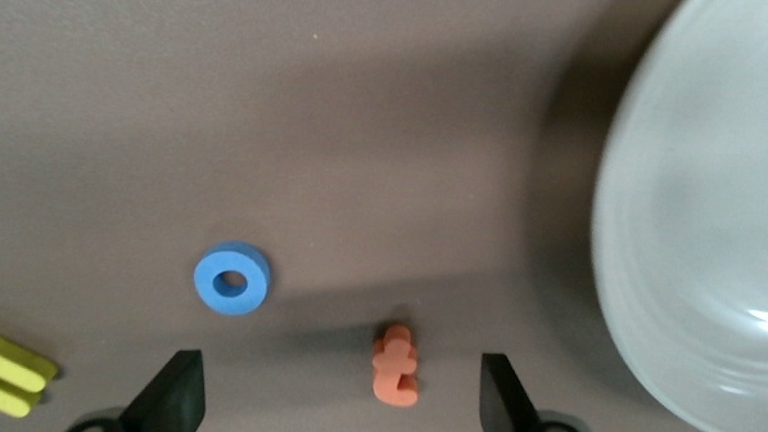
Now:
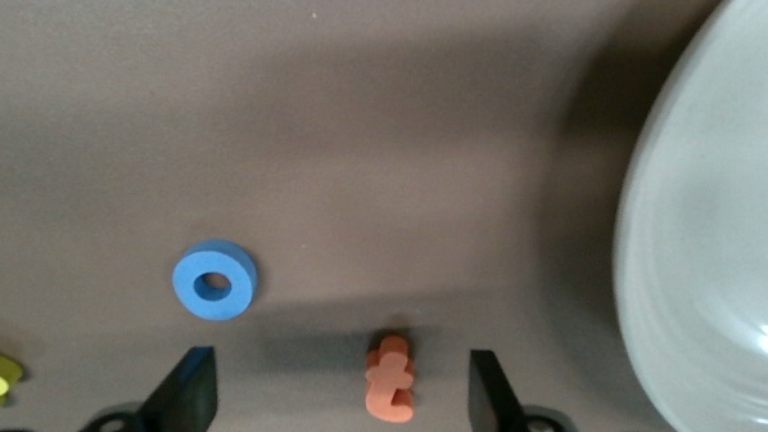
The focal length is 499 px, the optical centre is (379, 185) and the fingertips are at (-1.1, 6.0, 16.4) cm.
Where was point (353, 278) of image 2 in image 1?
[359, 272]
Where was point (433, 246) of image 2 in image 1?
[430, 240]
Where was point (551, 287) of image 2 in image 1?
[540, 274]
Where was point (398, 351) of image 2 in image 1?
[402, 339]
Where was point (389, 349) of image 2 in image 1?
[393, 337]
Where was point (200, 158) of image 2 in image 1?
[217, 167]
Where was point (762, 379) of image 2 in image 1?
[739, 355]
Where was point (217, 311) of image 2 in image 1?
[235, 307]
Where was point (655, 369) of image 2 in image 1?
[639, 348]
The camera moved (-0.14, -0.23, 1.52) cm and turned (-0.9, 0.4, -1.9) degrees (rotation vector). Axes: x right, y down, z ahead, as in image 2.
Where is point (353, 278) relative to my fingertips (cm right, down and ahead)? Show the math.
In image 1: (359, 272)
Lens distortion: small
Without the rotation = (359, 272) rotated by (0.9, -0.4, 1.9) degrees = (353, 263)
Disparity in y = 263 - 278 = -15 px
Pixels from centre = 263 - 185 = 78 px
Depth = (focal length * move down - pixels from centre * move ahead) / disparity = (499 * (-0.23) - 78 * 1.52) / (-15) = (-114.77 - 118.56) / (-15) = -233.33 / (-15) = 15.6 cm
Right of the camera = (x - centre x) * depth / focal length = (353 - 379) * 15.6 / 499 = -0.8 cm
Down from the camera = (y - centre y) * depth / focal length = (278 - 185) * 15.6 / 499 = 2.9 cm
Offset = (right, down, depth) - fingertips = (-0.8, 2.9, 15.6) - (-1.1, 6.0, 16.4) = (0.3, -3.1, -0.8) cm
Would closing now pinch that exact spot? no
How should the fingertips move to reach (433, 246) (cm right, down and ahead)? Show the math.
In image 1: (430, 240)
Lens distortion: small
Without the rotation = (430, 240) rotated by (0.9, -0.4, 1.9) degrees = (425, 234)
Disparity in y = 234 - 246 = -12 px
Pixels from centre = 234 - 185 = 49 px
Depth = (focal length * move down - pixels from centre * move ahead) / disparity = (499 * (-0.23) - 49 * 1.52) / (-12) = (-114.77 - 74.48) / (-12) = -189.25 / (-12) = 15.8 cm
Right of the camera = (x - centre x) * depth / focal length = (433 - 379) * 15.8 / 499 = 1.7 cm
Down from the camera = (y - centre y) * depth / focal length = (246 - 185) * 15.8 / 499 = 1.9 cm
Offset = (right, down, depth) - fingertips = (1.7, 1.9, 15.8) - (-1.1, 6.0, 16.4) = (2.8, -4.1, -0.6) cm
Would closing now pinch that exact spot? no
